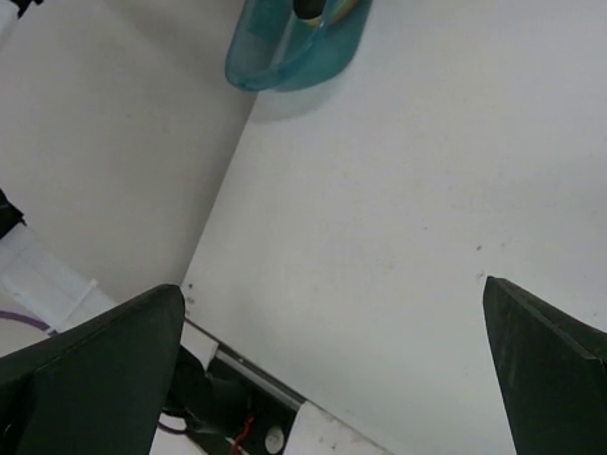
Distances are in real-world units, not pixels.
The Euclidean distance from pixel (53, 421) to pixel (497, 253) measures 43.0 centimeters.
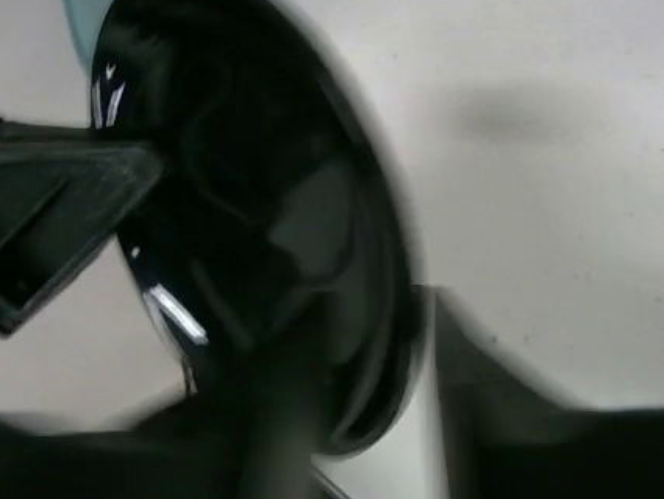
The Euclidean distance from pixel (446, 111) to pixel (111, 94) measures 18.1 centimeters.
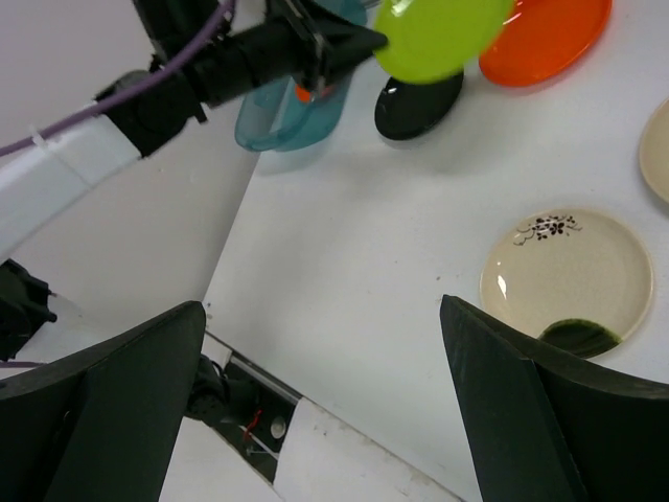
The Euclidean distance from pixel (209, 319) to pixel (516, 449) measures 79.6 centimeters.
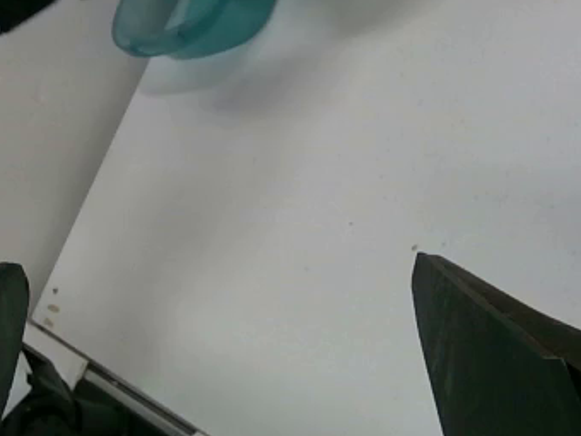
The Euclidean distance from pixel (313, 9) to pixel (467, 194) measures 31.8 centimeters.
